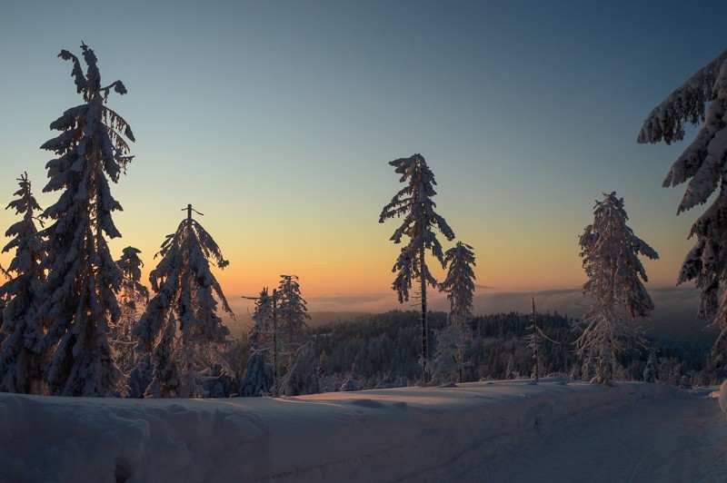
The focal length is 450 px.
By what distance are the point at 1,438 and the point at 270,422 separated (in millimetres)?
3189

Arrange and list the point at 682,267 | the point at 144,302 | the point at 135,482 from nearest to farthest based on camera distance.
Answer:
the point at 135,482, the point at 682,267, the point at 144,302

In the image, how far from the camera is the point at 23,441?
492 cm

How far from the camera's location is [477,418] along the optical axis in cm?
1044

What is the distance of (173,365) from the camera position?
19781 millimetres

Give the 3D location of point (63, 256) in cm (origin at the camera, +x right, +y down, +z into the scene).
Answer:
(-1173, 59, 1759)

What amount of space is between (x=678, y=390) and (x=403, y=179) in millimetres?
23793

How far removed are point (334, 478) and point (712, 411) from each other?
19.3m

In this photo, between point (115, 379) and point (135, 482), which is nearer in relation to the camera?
point (135, 482)

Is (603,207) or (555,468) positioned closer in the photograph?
(555,468)

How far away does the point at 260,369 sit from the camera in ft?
127

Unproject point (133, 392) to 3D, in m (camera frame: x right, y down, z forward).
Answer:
(-15.34, 10.07, 29.98)

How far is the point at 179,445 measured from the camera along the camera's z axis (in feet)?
18.2

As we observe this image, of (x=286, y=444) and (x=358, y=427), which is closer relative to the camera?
(x=286, y=444)

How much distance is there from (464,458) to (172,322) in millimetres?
14973

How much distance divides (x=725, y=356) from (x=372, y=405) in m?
24.2

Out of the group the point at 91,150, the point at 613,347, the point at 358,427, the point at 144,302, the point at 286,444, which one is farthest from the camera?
the point at 613,347

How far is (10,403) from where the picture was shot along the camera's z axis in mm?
4992

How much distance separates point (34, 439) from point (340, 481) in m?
4.03

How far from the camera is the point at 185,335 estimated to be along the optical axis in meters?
19.2

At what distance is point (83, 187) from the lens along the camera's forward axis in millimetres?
17188

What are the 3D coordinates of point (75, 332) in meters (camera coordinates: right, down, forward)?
(-11.01, 3.50, 17.25)

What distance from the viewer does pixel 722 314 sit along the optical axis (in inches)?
434
